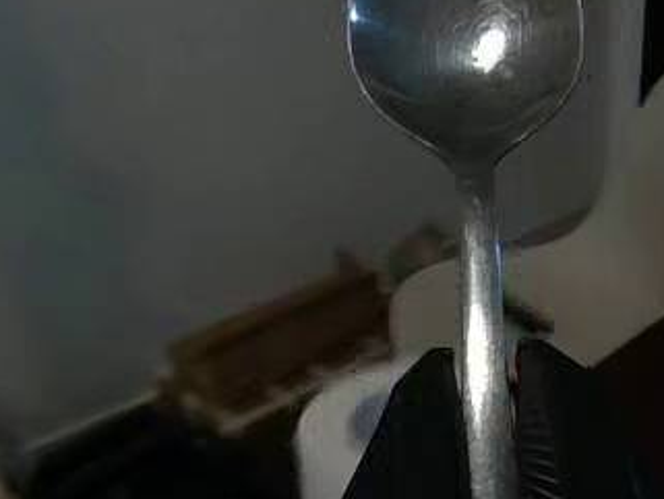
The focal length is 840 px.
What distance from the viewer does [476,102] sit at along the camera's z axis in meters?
0.122

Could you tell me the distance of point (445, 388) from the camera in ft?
0.308

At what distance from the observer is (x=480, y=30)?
12.1 cm

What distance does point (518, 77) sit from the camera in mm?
121

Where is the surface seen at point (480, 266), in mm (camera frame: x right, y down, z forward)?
(20, 2, 110)

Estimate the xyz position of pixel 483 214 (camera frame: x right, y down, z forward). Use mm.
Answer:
(21, -5, 115)

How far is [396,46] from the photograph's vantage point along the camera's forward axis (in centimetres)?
12.6

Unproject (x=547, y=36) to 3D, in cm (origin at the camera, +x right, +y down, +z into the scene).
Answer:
(3.2, -3.2, 12.2)

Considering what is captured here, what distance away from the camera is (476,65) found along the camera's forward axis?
4.78 inches

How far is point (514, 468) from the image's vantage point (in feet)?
0.283

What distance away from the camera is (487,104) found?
121mm

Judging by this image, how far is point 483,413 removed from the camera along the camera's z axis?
92 mm
